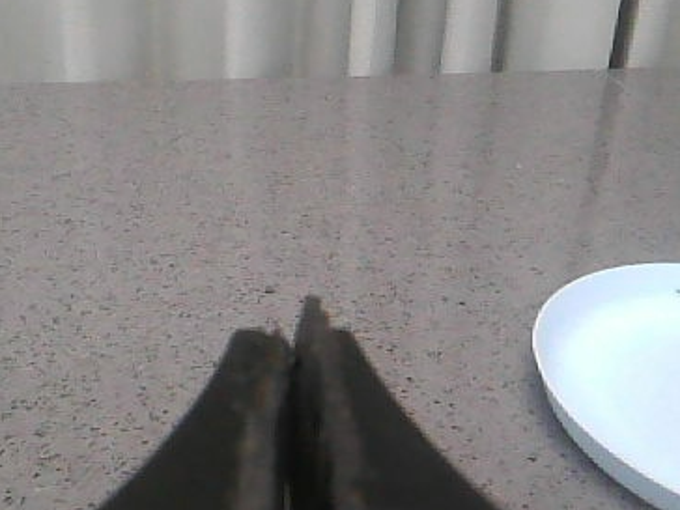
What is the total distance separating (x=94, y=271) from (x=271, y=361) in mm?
384

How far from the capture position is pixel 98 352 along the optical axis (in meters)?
0.41

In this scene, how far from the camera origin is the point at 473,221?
549 millimetres

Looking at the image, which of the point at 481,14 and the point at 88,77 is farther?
the point at 481,14

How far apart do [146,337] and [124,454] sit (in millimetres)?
78

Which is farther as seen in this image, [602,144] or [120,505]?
[602,144]

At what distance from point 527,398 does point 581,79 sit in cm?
47.2

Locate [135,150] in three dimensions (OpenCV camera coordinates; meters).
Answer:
(-0.140, -0.071, 0.617)

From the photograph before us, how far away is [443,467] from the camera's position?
0.09m

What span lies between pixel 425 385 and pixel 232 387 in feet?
1.02

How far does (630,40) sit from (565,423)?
1.836 ft

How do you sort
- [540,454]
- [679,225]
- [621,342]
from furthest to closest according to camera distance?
[679,225] > [621,342] > [540,454]

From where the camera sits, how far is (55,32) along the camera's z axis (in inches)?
28.22

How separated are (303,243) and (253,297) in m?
0.06

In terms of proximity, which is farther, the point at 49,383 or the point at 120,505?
the point at 49,383

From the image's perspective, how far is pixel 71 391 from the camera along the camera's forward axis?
388mm

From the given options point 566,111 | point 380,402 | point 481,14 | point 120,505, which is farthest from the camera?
point 481,14

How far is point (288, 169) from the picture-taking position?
0.60m

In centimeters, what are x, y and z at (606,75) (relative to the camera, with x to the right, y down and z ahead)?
(23.6, -15.9, 81.8)

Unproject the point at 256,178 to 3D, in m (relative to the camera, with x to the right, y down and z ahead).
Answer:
(-0.054, -0.049, 0.585)

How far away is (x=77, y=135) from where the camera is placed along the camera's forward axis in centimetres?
63.4

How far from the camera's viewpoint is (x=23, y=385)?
15.35 inches

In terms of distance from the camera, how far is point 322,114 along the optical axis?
69.2 centimetres
